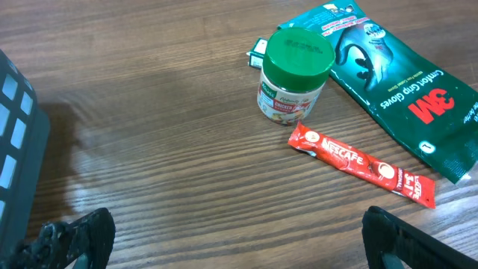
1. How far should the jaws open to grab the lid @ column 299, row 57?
6.0 cm
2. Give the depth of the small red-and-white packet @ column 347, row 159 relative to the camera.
25.2 cm
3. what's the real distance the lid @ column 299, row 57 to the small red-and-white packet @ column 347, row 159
11.6 cm
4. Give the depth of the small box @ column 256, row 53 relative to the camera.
30.7 cm
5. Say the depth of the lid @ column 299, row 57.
22.3 cm
